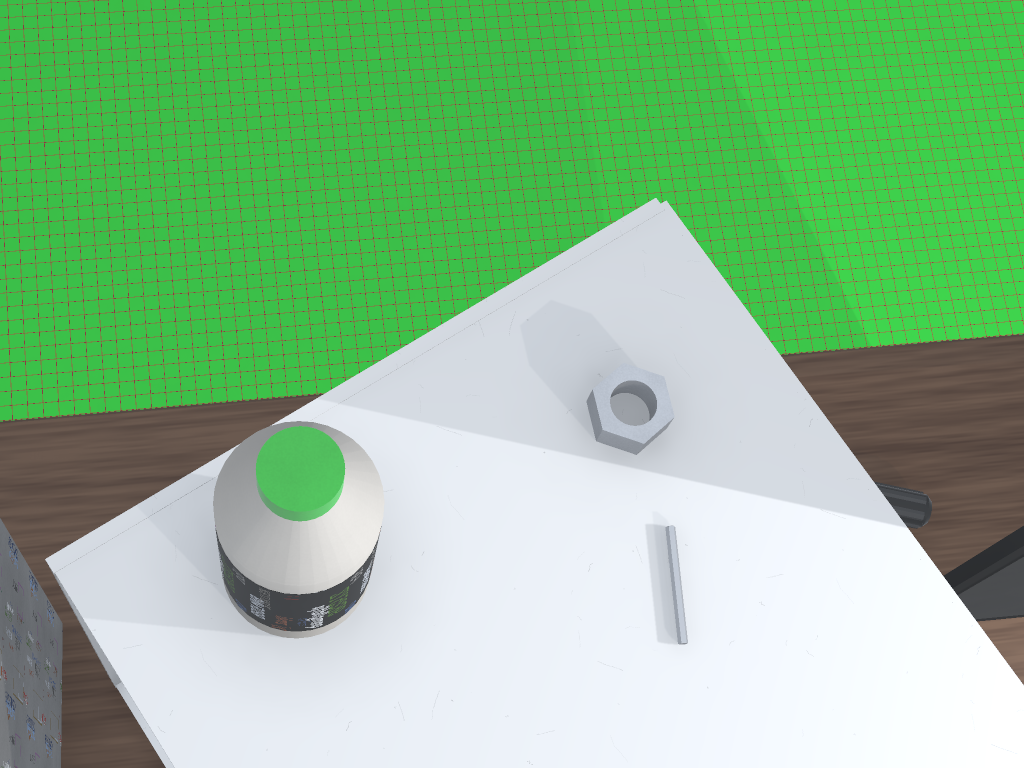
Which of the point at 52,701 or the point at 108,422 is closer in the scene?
the point at 52,701

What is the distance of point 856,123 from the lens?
2.144 metres

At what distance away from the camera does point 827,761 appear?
73.5cm

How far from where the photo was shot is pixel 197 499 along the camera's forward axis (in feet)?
2.419

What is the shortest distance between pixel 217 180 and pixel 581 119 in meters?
0.433

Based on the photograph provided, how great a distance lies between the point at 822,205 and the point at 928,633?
1394 millimetres

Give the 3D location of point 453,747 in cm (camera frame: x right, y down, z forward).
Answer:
(-2.4, 14.7, 71.8)

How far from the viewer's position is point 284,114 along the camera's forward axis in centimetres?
205.4

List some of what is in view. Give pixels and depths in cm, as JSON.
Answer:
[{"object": "nut", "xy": [636, 386], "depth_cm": 76.7}]

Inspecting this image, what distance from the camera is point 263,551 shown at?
622mm

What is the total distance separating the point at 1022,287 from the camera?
2.100 metres

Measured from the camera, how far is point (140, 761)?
982mm

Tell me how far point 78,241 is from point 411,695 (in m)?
1.356

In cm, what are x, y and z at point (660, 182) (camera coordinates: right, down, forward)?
(17.4, -23.7, 208.5)

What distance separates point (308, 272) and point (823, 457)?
1.280 m

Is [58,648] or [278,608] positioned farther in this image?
[58,648]

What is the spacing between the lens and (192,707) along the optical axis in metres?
0.710

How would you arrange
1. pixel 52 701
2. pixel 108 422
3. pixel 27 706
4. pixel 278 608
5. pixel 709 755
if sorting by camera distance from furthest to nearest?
pixel 108 422, pixel 52 701, pixel 27 706, pixel 709 755, pixel 278 608
